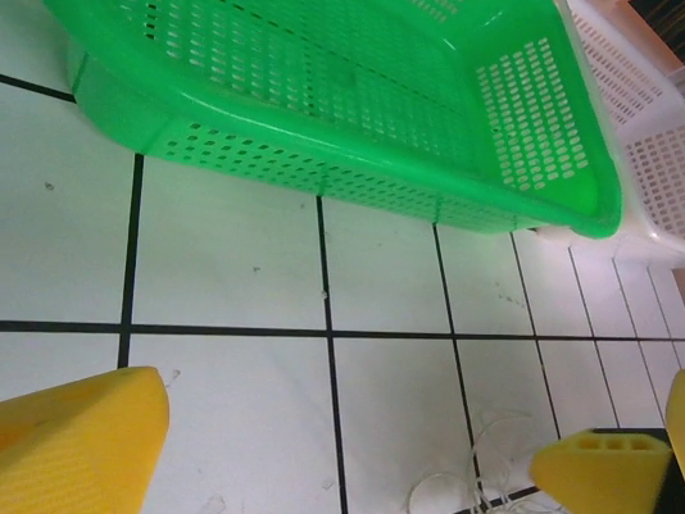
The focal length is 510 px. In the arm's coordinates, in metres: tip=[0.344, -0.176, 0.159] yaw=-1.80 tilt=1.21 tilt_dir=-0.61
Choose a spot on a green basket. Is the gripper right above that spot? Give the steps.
Green basket: pixel (366, 51)
Where the gripper would land: (124, 467)
Offset right in the picture ≈ 0.081 m
Offset up in the picture ≈ 0.286 m
Picture right, in the arm's axes = (cos(yaw), sin(yaw)) = (cos(-1.80), sin(-1.80)) = (-0.227, -0.974)
Picture up, in the arm's axes = (-sin(yaw), cos(yaw)) = (0.974, -0.227)
Move = offset right * picture right + offset up * picture up = 0.081 * (-0.227, -0.974) + 0.286 * (0.974, -0.227) = (0.260, -0.144) m
Target = tip + move = (0.344, -0.176) + (0.260, -0.144) = (0.604, -0.320) m
Distance to move = sqrt(0.260^2 + (-0.144)^2) = 0.297 m
Lined up (within 0.02 m)? 0.297 >= 0.02, so no
